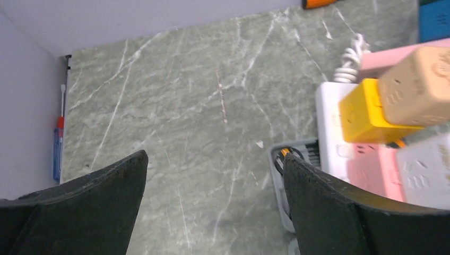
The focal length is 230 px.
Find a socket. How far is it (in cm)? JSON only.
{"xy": [414, 83], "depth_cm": 20.4}
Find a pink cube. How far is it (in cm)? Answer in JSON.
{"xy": [372, 169], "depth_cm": 23.6}
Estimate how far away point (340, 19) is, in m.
0.442
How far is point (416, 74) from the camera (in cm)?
20.2
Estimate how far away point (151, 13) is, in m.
0.418
